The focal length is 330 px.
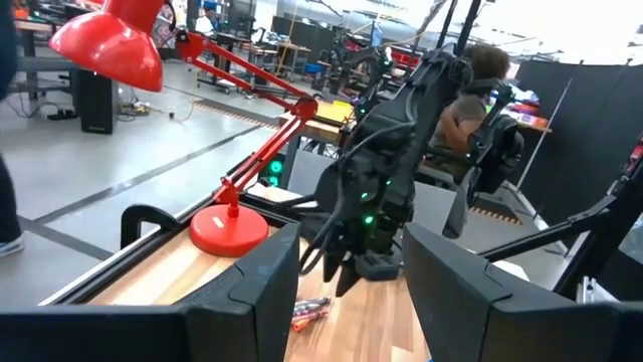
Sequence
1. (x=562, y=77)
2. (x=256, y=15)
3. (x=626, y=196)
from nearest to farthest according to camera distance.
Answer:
(x=626, y=196) → (x=562, y=77) → (x=256, y=15)

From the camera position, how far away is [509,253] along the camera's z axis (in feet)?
1.982

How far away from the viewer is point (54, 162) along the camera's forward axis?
252.4 centimetres

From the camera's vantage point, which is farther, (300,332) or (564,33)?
(564,33)

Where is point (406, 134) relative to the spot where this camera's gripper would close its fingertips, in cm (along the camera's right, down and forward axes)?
(10.0, -8.5, 32.2)

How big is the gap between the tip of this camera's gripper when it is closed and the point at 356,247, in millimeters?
345

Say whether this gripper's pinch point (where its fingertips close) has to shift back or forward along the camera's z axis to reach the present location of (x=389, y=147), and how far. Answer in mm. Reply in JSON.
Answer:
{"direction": "forward", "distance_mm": 325}

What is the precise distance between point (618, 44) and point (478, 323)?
15.990ft

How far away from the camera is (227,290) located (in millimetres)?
63

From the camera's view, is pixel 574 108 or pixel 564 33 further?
pixel 564 33

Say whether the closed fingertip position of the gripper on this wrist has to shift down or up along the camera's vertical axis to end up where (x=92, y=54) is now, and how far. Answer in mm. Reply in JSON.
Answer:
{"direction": "up", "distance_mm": 164}

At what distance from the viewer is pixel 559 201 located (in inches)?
133.97

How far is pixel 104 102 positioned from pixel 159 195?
1502 mm

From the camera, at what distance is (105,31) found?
372 mm

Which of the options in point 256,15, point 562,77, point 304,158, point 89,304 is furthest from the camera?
point 256,15

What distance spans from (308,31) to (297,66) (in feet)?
1.747

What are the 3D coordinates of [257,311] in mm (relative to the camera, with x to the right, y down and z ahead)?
(-12, 23, 59)

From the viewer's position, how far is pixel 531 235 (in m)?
0.590

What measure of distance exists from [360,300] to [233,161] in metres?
3.036

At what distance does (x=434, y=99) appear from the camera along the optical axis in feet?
1.691

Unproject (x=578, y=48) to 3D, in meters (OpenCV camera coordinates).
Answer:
(3.050, -1.614, 3.851)

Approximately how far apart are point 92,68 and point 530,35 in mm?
5233

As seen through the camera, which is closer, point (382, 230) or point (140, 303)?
point (140, 303)

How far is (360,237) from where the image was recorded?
1.460 ft

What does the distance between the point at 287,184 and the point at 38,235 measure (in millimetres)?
1385

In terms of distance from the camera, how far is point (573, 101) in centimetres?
355.8

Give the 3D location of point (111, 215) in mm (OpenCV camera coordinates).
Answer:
(-1365, 205, 2072)
